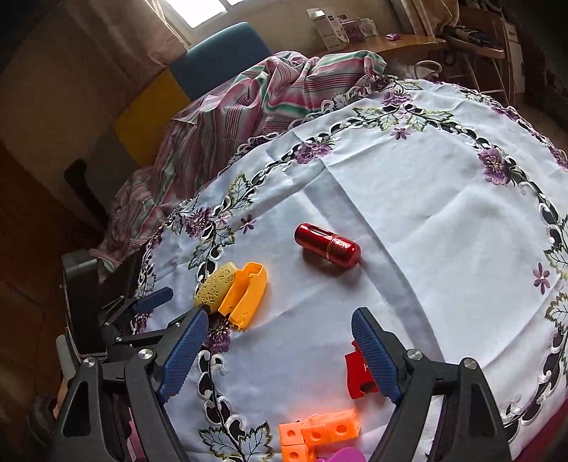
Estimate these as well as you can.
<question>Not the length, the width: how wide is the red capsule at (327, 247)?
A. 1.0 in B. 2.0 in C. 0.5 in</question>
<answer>A</answer>
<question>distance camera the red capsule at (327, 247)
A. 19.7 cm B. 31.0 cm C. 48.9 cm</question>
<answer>A</answer>
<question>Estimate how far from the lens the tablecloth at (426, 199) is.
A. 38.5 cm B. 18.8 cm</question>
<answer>B</answer>
